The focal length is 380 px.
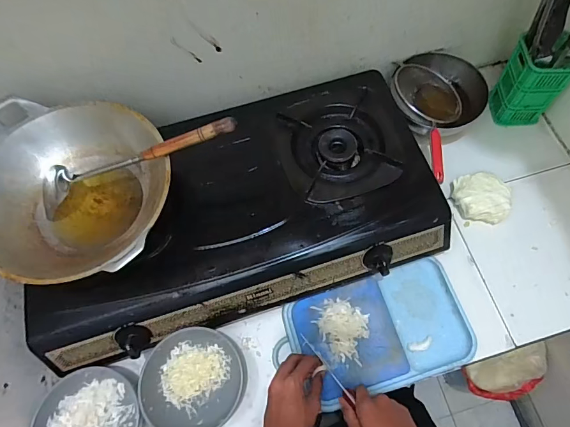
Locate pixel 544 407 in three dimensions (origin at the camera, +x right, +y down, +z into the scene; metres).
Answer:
(0.808, 0.606, 1.121)

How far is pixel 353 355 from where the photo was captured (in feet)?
2.09

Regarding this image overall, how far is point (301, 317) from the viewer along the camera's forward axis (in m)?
0.67

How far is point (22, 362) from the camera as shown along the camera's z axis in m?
0.63

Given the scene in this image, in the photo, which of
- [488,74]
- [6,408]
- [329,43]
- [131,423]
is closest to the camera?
[6,408]

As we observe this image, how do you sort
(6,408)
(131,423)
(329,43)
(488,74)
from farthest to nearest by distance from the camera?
(488,74) → (329,43) → (131,423) → (6,408)

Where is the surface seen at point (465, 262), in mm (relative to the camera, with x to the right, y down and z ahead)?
(352, 96, 716)

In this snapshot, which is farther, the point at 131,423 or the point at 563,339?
the point at 563,339

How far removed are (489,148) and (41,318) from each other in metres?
0.91

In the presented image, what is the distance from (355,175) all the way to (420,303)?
0.858 ft

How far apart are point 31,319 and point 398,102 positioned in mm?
743

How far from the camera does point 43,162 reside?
65.9 centimetres

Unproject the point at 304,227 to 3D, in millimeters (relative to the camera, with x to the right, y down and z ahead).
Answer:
(35, 24, 639)

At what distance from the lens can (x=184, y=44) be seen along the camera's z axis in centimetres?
66.9

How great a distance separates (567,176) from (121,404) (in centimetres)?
96.7

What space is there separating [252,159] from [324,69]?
0.25 m

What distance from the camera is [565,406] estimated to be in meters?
0.99

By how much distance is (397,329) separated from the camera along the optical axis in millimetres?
660

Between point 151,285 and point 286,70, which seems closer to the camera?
point 151,285

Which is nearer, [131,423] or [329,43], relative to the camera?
[131,423]

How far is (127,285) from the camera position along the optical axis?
63.3cm

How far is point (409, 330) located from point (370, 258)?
15.1 centimetres

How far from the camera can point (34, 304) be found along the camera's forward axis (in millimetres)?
629
